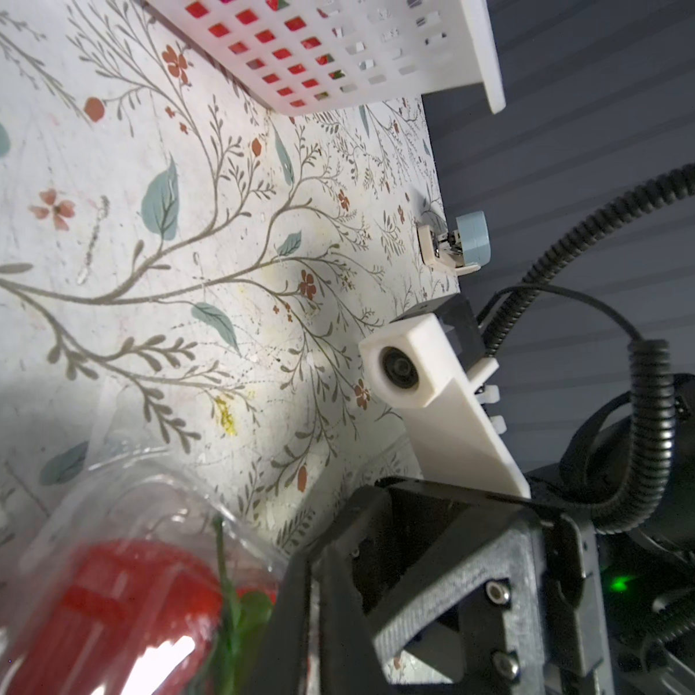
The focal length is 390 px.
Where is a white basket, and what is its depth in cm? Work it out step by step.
Location: (315, 54)
Edge pixels: (212, 57), (497, 57)
Size in pixels = 497 - 212 = 285 px
Actual size: about 11.1 cm
Distance = focal length * actual size / size in pixels = 390 * 11.1 / 285 = 15.2 cm
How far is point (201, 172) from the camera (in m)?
0.157
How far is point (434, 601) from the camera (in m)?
0.115
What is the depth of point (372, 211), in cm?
31.5
